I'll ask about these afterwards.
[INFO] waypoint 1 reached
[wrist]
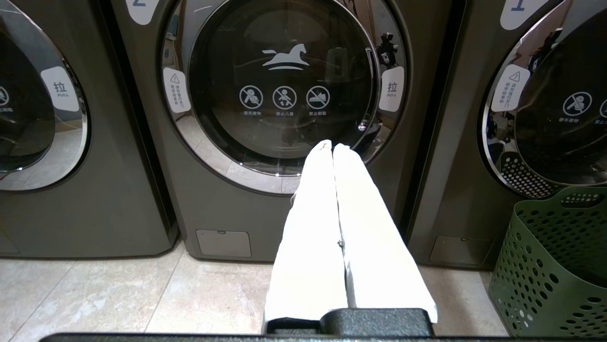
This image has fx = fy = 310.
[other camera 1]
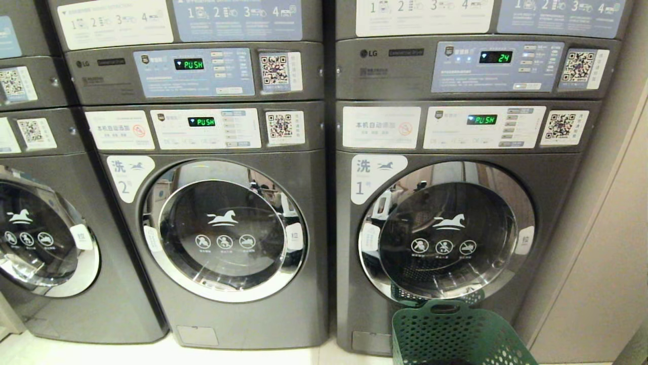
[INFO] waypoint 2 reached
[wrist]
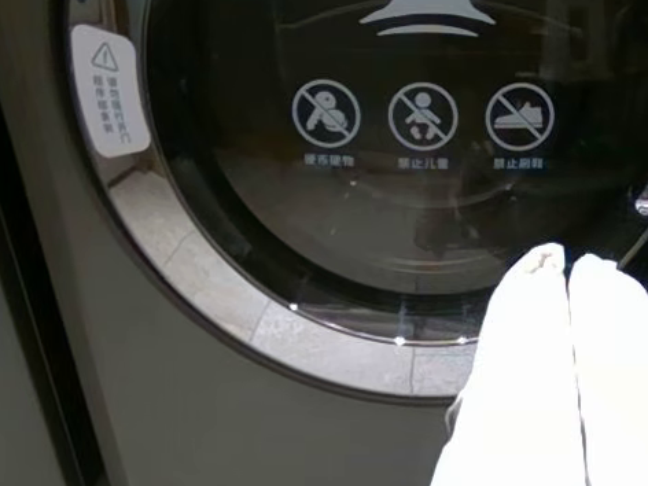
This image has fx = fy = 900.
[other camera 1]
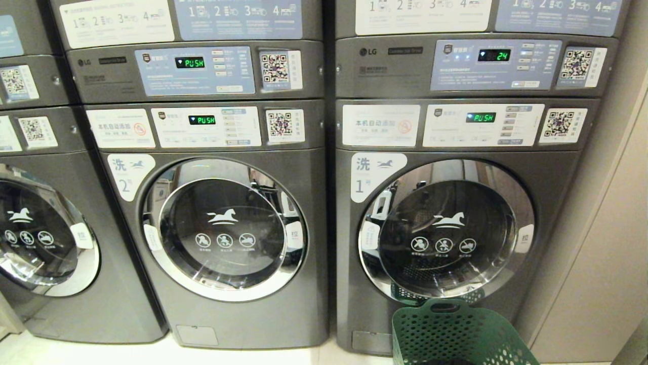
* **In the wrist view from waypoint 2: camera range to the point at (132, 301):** 811 millimeters.
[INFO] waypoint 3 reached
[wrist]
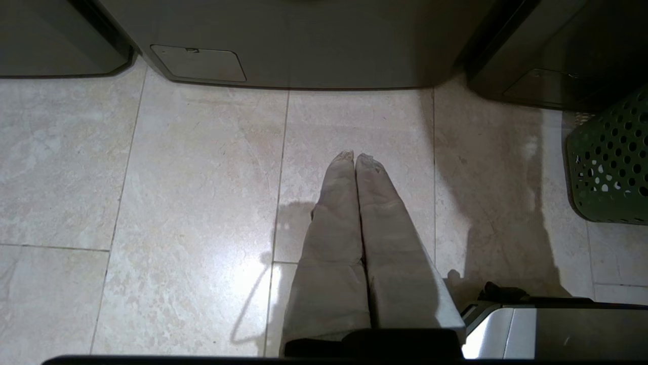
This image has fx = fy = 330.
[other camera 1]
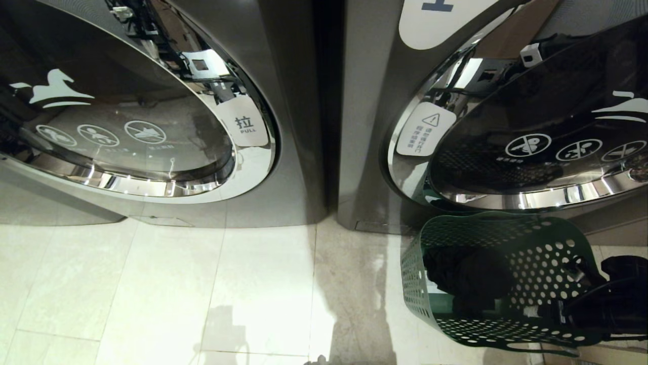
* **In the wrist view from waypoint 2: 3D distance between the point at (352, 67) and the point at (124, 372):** 356 millimeters.
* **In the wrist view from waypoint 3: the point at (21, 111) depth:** 726 millimeters.
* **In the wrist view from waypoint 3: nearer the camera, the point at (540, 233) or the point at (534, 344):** The point at (534, 344).
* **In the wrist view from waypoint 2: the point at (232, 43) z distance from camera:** 702 millimeters.
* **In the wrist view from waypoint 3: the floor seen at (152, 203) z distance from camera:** 697 millimeters.
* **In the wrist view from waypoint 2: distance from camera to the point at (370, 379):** 798 millimeters.
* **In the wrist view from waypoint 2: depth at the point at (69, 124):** 741 millimeters.
